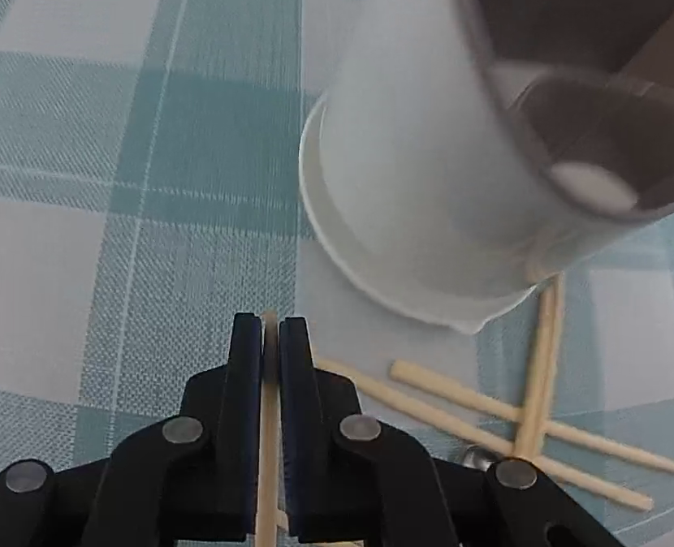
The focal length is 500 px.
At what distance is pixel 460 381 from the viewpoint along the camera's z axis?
190 millimetres

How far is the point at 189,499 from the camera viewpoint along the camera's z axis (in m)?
0.067

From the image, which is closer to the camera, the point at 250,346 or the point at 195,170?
the point at 250,346

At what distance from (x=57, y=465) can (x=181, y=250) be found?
3.49 inches

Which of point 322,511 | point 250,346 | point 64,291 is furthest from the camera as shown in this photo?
point 64,291

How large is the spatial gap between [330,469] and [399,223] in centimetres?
8.6

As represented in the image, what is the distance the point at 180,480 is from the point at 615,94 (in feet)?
0.408

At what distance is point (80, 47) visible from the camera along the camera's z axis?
0.183 metres

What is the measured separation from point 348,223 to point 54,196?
4.25 inches

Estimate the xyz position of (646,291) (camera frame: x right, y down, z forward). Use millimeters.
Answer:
(171, 15, 238)

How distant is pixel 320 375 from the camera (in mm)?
97

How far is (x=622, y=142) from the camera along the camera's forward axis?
0.366 ft

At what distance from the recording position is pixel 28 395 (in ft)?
0.461

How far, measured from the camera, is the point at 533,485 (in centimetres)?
6.9

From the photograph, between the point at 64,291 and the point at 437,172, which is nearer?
the point at 437,172

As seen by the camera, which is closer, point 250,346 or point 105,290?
point 250,346

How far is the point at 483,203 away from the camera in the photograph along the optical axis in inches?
4.58

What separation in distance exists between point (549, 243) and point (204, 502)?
0.337 ft

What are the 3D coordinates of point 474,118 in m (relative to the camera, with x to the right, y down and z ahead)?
(0.028, -0.030, 0.095)

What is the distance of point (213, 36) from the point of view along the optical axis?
206 mm

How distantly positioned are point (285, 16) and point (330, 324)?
151mm

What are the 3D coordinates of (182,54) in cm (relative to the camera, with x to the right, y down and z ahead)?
(-6.7, -9.6, 19.8)

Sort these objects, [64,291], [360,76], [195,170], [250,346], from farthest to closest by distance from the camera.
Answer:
[195,170] → [64,291] → [360,76] → [250,346]
